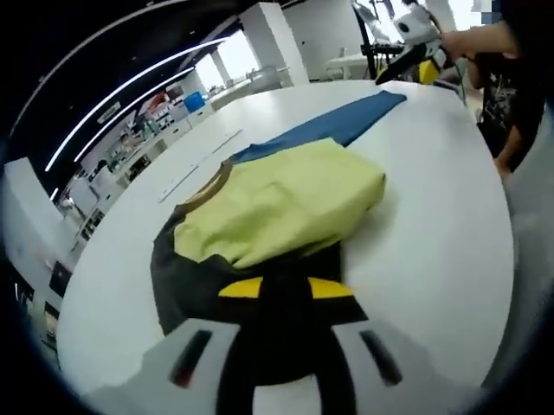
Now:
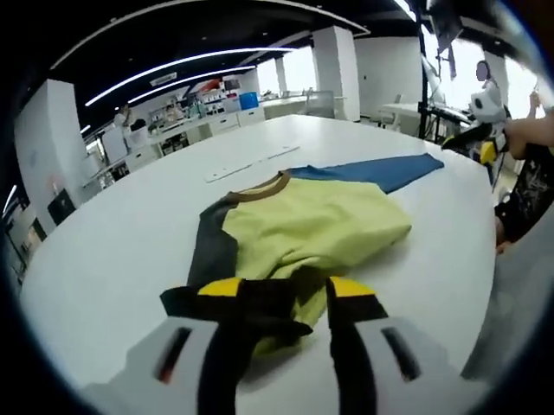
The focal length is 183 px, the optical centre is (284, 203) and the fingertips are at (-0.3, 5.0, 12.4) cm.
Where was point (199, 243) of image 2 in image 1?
[155, 274]
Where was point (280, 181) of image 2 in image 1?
[222, 174]
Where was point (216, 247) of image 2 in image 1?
[173, 273]
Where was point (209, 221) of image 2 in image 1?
[162, 247]
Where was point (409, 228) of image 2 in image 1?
[383, 179]
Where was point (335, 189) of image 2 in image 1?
[283, 161]
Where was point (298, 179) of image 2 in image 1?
[241, 164]
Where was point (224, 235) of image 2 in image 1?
[174, 258]
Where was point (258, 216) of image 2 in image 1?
[201, 224]
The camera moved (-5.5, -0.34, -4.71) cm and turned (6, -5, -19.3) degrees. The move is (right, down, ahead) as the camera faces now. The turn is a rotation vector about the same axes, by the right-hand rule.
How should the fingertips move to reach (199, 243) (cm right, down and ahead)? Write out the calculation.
Match in image 1: (155, 274)
Lens distortion: too large to triangulate
Depth ~ 24.0 cm
Right of the camera ~ -12.2 cm
Down from the camera ~ 5.8 cm
Offset = (right, down, depth) - fingertips = (-12.2, 5.8, 24.0) - (-0.3, 5.0, 12.4) = (-11.9, 0.8, 11.6) cm
Between the fingers? no
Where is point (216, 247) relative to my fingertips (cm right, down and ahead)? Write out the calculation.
Match in image 1: (173, 273)
Lens distortion: too large to triangulate
Depth ~ 21.6 cm
Right of the camera ~ -8.5 cm
Down from the camera ~ 5.6 cm
Offset = (right, down, depth) - fingertips = (-8.5, 5.6, 21.6) - (-0.3, 5.0, 12.4) = (-8.2, 0.6, 9.2) cm
Between the fingers? no
